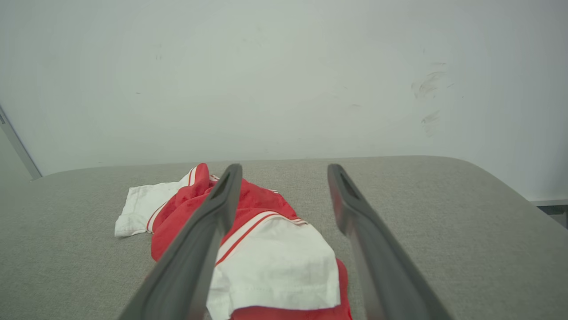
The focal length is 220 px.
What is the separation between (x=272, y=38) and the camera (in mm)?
563

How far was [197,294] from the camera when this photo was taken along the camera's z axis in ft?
0.202

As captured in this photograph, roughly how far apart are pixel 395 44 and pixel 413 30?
0.050m

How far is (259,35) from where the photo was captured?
56.3 cm

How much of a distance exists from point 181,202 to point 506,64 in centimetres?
80.0

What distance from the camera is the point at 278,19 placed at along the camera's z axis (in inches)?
21.38

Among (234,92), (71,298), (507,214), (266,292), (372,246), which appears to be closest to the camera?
(372,246)

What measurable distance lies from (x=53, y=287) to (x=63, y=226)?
13.5cm

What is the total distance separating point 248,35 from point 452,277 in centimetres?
62.5

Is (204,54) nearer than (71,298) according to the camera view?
No

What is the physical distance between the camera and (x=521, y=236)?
0.816 ft

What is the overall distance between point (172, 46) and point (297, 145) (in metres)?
0.454

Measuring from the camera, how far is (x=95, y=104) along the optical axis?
2.306ft

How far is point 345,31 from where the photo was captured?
1.762 ft

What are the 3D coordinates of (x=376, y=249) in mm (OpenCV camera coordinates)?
(29, 28, 66)

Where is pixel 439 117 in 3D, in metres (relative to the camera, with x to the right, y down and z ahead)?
(0.438, -0.116, 0.598)

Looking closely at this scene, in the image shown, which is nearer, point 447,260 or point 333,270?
point 333,270

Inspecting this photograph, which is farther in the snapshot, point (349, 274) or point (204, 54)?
point (204, 54)

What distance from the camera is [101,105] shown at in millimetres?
703

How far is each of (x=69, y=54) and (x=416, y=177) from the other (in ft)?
3.280

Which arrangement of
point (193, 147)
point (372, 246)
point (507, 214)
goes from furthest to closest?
point (193, 147)
point (507, 214)
point (372, 246)

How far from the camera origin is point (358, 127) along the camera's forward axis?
638mm

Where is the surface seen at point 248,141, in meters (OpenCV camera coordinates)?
(-0.110, -0.055, 0.696)
